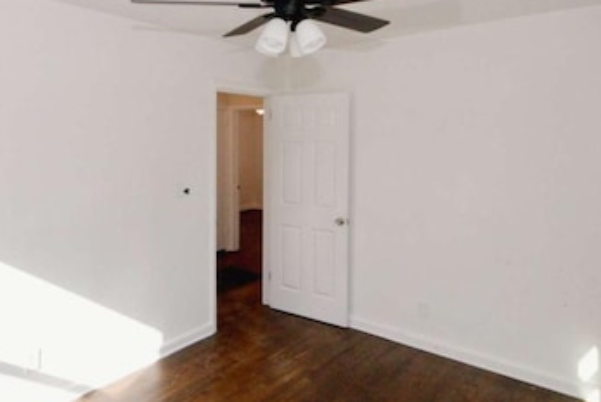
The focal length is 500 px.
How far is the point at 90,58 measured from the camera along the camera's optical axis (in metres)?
3.09

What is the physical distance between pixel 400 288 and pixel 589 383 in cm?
140

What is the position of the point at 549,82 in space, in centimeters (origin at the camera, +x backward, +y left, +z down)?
(-353, -159, -76)

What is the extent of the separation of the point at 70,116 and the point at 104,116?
0.26 metres

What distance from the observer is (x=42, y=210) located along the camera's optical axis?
2828 millimetres

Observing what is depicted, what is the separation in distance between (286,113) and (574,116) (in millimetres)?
2274

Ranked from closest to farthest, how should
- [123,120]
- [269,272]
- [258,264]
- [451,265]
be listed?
[123,120], [451,265], [269,272], [258,264]

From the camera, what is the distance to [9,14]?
264cm

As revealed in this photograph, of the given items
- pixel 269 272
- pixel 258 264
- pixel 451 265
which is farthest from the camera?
pixel 258 264

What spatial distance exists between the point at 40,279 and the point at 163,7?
186cm

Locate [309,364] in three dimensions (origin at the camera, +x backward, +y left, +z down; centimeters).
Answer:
(-371, -5, 123)

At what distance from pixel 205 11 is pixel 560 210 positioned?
2646 mm

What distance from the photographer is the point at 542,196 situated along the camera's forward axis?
359 centimetres

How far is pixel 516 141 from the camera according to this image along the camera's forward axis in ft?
12.0

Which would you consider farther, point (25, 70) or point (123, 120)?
point (123, 120)

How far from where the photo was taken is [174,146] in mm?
3755

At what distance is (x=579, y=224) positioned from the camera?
3462mm

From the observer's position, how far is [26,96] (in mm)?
2725

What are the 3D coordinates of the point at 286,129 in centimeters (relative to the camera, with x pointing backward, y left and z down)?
(-475, 16, -66)

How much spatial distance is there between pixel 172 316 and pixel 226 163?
12.6 feet

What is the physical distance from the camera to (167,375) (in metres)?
3.43

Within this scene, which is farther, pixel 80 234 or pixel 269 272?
pixel 269 272

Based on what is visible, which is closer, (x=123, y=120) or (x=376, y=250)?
(x=123, y=120)
